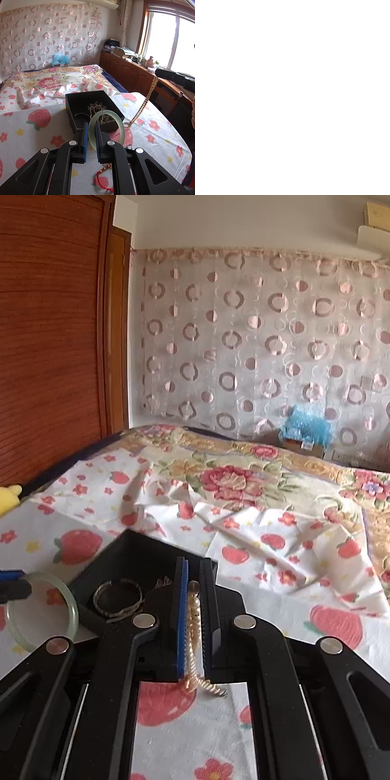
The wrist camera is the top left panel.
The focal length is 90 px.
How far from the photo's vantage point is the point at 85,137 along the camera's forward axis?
3.41 inches

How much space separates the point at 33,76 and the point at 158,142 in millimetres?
1331

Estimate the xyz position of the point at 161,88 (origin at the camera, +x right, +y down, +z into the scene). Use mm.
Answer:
(923, -138, 1083)

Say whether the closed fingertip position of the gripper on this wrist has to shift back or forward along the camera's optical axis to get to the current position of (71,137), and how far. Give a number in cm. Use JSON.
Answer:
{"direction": "forward", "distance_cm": 8.4}

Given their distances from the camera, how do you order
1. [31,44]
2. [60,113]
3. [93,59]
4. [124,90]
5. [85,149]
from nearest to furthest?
[85,149] < [60,113] < [124,90] < [31,44] < [93,59]

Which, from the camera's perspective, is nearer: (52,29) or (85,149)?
(85,149)

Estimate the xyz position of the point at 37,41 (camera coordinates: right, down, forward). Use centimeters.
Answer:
(-113.9, -111.6, 126.8)

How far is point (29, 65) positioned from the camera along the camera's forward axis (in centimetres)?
144.4

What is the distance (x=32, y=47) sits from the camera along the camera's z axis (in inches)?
50.41

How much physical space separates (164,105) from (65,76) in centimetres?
167.3

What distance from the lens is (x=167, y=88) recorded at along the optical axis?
43.06 inches

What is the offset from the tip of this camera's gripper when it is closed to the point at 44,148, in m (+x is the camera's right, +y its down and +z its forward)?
(-0.038, 0.003, -0.067)

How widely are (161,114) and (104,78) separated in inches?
36.75

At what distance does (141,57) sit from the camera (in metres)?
1.580

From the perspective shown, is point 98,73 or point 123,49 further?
point 123,49

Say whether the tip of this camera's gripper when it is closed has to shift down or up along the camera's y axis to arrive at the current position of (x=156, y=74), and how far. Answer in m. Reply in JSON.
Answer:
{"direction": "up", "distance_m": 0.089}

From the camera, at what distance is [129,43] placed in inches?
69.89

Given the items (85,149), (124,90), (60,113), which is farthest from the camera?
(124,90)

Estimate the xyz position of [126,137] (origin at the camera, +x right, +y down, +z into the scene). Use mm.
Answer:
(86, 113, 241)

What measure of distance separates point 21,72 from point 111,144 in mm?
1436

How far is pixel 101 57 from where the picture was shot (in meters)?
2.147

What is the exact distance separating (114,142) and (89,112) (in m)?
0.203

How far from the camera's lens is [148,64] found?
1.375m

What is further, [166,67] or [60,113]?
[166,67]

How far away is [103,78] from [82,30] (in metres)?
1.298

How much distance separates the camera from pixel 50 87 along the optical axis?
0.847 metres

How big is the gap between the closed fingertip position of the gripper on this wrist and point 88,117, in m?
0.140
